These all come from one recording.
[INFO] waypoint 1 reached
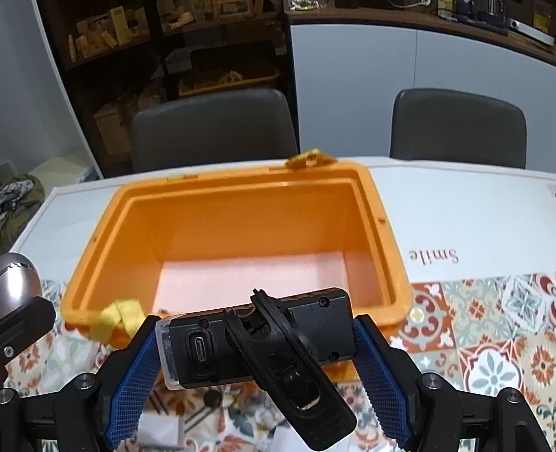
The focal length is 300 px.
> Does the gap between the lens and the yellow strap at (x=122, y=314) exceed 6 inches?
yes
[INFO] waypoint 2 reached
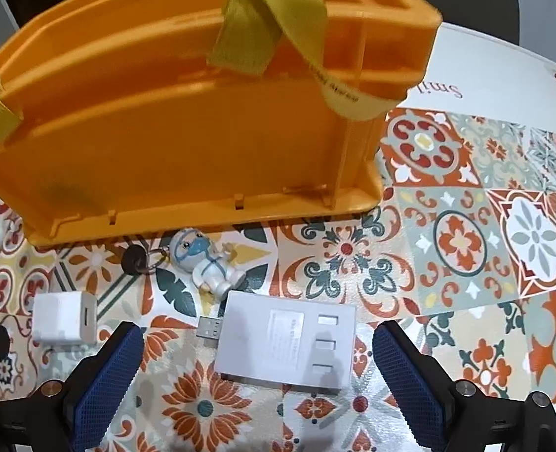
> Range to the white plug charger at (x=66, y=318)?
I'd say 6.2 inches.
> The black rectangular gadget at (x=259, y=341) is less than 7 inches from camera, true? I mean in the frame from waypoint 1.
yes
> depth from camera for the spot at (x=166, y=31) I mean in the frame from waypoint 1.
About 31.9 inches.
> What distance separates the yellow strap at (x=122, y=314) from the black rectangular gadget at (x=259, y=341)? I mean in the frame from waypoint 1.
Approximately 6.2 inches.
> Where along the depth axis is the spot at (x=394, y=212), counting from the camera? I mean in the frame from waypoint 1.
I'd say 18.8 inches.
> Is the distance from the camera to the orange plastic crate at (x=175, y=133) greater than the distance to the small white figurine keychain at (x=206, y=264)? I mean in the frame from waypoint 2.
no
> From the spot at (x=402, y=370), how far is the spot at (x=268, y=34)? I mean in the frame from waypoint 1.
60.6 inches or so.
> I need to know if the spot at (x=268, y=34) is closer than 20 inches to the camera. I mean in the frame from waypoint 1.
no
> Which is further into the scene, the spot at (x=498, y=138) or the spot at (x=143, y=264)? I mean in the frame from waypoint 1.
It would be the spot at (x=498, y=138).
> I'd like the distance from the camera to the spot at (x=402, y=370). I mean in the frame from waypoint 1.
Depth: 3.2 inches.
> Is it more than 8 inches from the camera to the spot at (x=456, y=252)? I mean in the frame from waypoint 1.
yes
